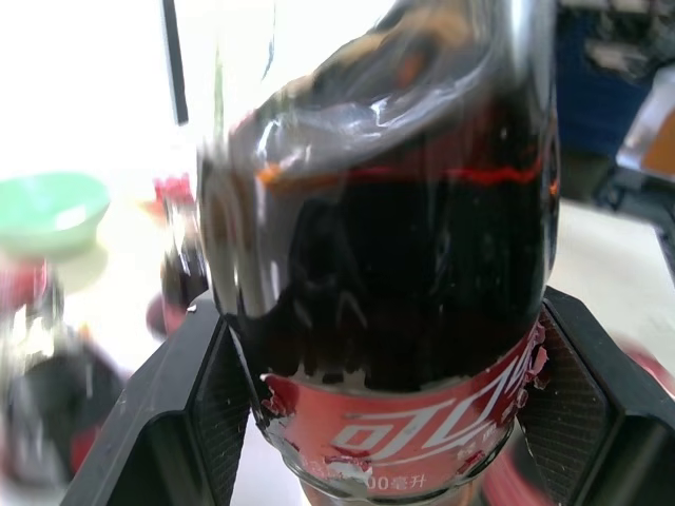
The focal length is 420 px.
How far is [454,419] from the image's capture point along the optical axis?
6.1 cm

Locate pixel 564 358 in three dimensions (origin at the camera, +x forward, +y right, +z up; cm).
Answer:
(6.7, 3.7, -1.7)

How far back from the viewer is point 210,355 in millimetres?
66

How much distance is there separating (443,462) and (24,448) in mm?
186

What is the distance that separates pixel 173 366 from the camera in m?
0.06

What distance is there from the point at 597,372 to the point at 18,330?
184mm

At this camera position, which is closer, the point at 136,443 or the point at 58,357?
the point at 136,443

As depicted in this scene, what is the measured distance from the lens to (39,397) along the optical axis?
16.7 centimetres

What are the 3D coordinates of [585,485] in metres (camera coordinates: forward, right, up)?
(0.062, 0.037, -0.035)

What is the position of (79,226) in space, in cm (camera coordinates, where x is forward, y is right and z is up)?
(43.2, -27.0, 2.9)

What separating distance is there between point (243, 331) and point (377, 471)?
0.100 ft

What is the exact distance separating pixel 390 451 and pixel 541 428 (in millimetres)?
30

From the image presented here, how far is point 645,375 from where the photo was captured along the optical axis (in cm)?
6.1

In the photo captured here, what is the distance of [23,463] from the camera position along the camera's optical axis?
0.17 meters

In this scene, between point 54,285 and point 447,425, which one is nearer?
point 447,425

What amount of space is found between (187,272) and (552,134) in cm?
20.7

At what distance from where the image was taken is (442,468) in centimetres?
6.7

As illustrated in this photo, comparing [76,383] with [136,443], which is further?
[76,383]

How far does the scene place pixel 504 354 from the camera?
0.06 m

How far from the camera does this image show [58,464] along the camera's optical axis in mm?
175

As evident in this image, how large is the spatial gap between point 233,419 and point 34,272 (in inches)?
5.12
